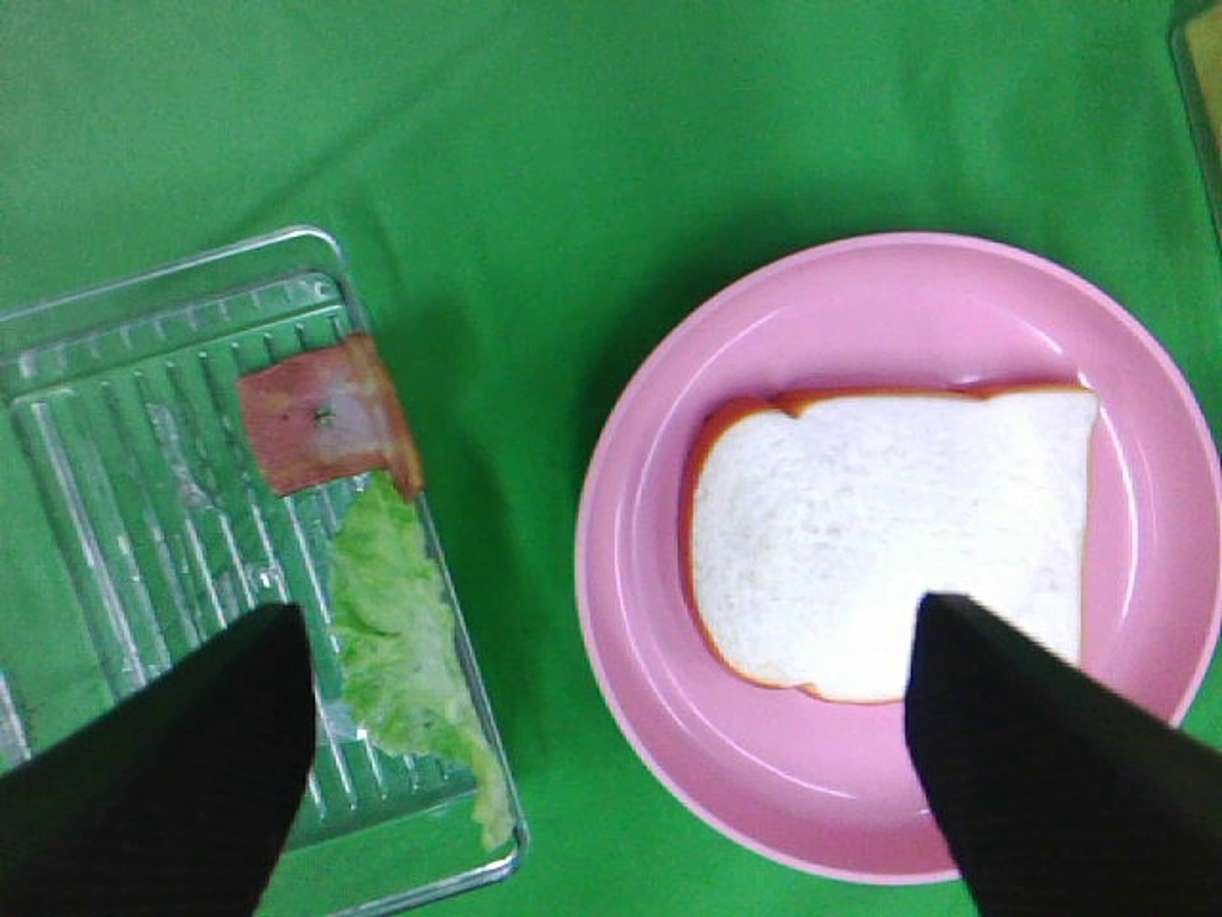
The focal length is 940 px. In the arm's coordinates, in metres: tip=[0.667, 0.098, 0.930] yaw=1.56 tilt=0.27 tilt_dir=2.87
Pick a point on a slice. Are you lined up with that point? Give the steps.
Slice: pixel (837, 507)
Going straight down, the gripper lands at: (553, 449)
Offset right in the picture ≈ 0.089 m
Offset up in the picture ≈ -0.014 m
Picture right, in the arm's axes = (cos(yaw), sin(yaw)) = (cos(1.56), sin(1.56)) = (0.011, 1.000)
Picture up, in the arm's axes = (-sin(yaw), cos(yaw)) = (-1.000, 0.011)
Move = offset right × picture right + offset up × picture up = 0.089 × (0.011, 1.000) + (-0.014) × (-1.000, 0.011) = (0.015, 0.089) m
Goal = tip + move = (0.667, 0.098) + (0.015, 0.089) = (0.682, 0.187) m
Length of the move = √(0.015² + 0.089²) = 0.090 m
Lined up (within 0.02 m)? 0.090 ≥ 0.02, so no
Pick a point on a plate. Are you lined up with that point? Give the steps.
Plate: pixel (808, 778)
Going straight down, the gripper lands at: (553, 449)
Offset right in the picture ≈ 0.087 m
Offset up in the picture ≈ -0.109 m
Picture right, in the arm's axes = (cos(yaw), sin(yaw)) = (cos(1.56), sin(1.56)) = (0.011, 1.000)
Picture up, in the arm's axes = (-sin(yaw), cos(yaw)) = (-1.000, 0.011)
Move = offset right × picture right + offset up × picture up = 0.087 × (0.011, 1.000) + (-0.109) × (-1.000, 0.011) = (0.110, 0.086) m
Goal = tip + move = (0.667, 0.098) + (0.110, 0.086) = (0.777, 0.184) m
Length of the move = √(0.110² + 0.086²) = 0.140 m
Lined up (within 0.02 m)? 0.140 ≥ 0.02, so no
